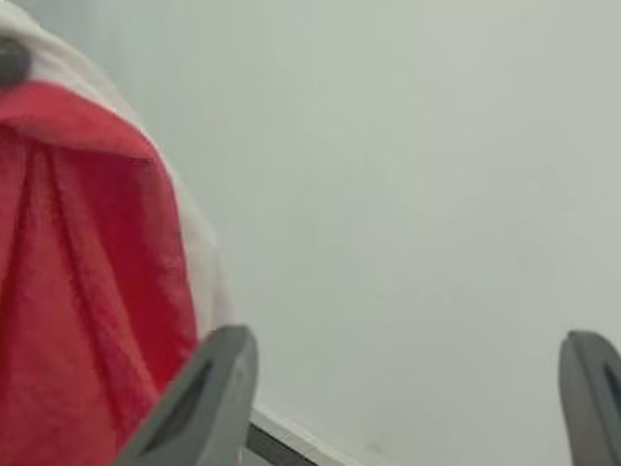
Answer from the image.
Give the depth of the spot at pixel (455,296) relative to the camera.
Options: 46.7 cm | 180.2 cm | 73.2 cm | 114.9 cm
73.2 cm
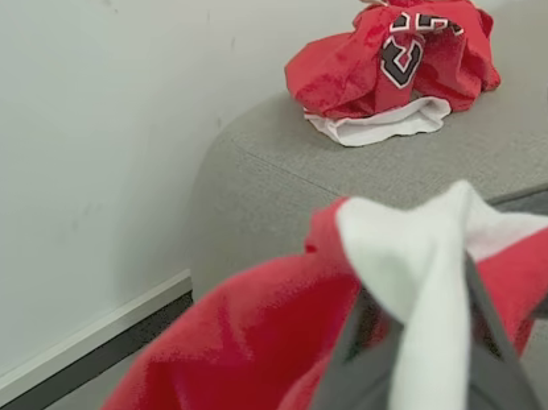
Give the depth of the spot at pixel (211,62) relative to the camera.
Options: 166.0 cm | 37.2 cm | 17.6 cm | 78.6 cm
78.6 cm
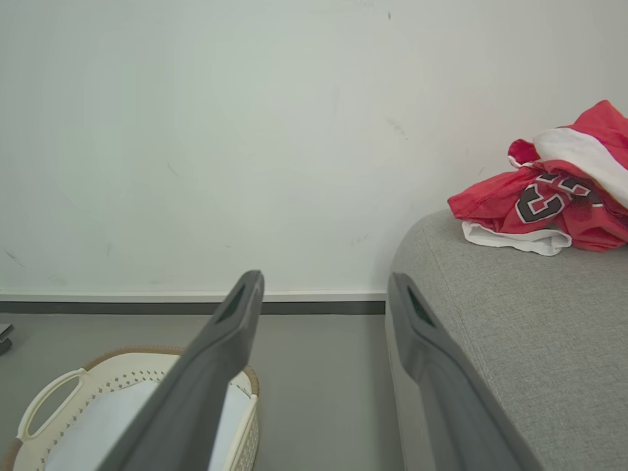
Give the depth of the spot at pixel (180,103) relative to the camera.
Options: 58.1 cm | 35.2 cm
58.1 cm
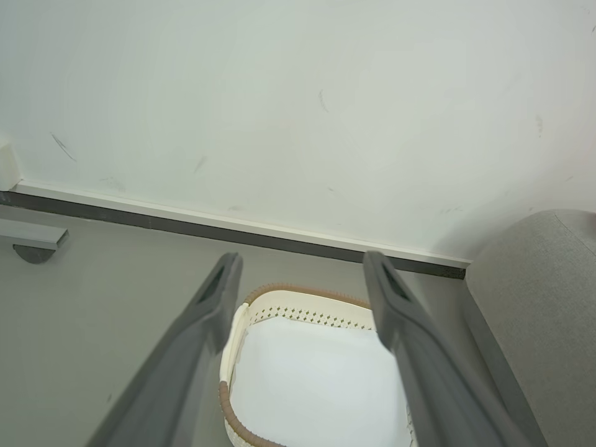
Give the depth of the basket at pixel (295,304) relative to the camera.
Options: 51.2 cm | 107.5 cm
51.2 cm
